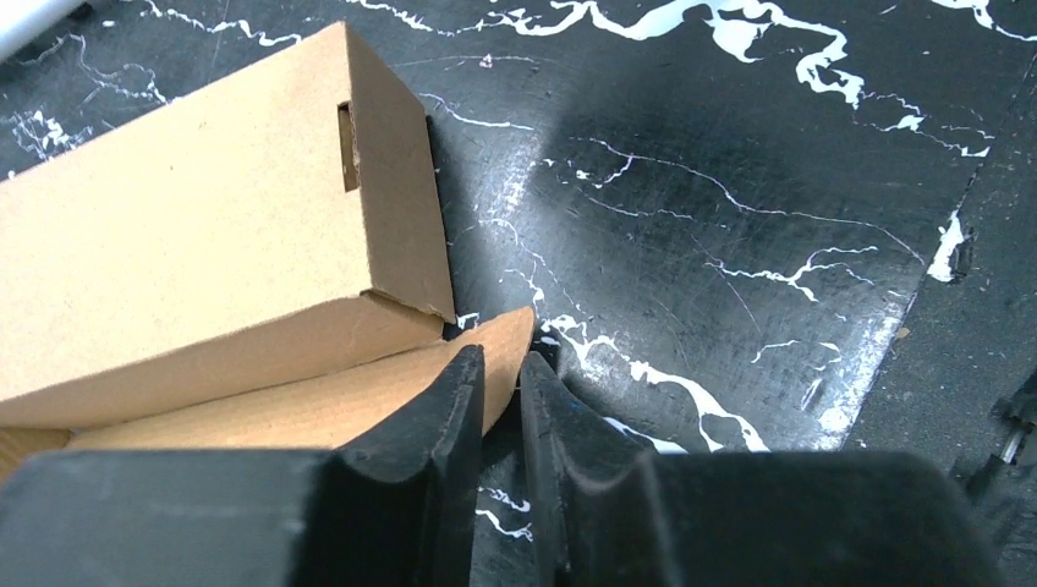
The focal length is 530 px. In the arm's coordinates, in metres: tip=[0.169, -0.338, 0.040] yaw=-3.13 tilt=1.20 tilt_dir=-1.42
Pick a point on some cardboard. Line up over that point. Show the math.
Cardboard: at (225, 245)
Going straight down, the gripper lands at: (513, 368)
Offset right in the image ~ -0.078 m
Offset up in the image ~ 0.035 m
Image right, in the arm's axes = (cos(yaw), sin(yaw)) = (cos(-3.13), sin(-3.13)) = (-1.000, -0.012)
Image up, in the arm's axes = (-sin(yaw), cos(yaw)) = (0.012, -1.000)
Move = offset right * image right + offset up * image up = -0.078 * (-1.000, -0.012) + 0.035 * (0.012, -1.000) = (0.078, -0.034) m
Target = tip + move = (0.169, -0.338) + (0.078, -0.034) = (0.247, -0.372) m
Length of the move = sqrt(0.078**2 + (-0.034)**2) = 0.085 m
Already lined up (within 0.02 m)? 0.085 >= 0.02, so no
